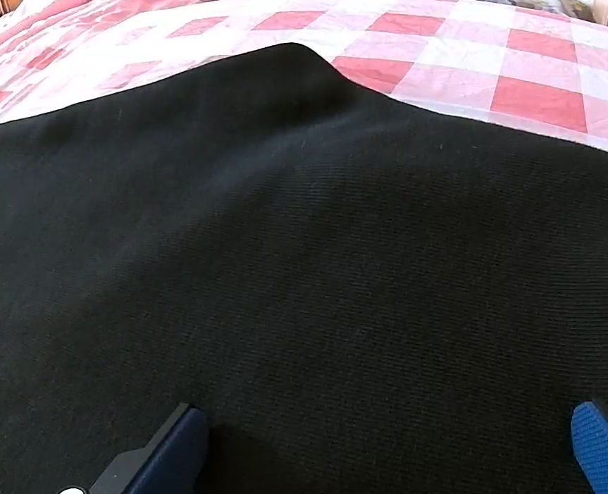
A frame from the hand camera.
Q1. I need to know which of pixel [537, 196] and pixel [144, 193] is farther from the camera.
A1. pixel [144, 193]

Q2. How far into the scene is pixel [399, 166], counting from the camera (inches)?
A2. 6.2

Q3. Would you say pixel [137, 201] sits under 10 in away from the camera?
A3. yes

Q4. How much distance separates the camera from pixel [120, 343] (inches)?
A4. 5.3

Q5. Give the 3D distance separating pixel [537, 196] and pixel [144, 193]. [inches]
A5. 6.4

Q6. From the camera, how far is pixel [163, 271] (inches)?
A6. 5.9

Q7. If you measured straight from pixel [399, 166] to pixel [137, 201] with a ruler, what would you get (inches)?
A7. 4.5

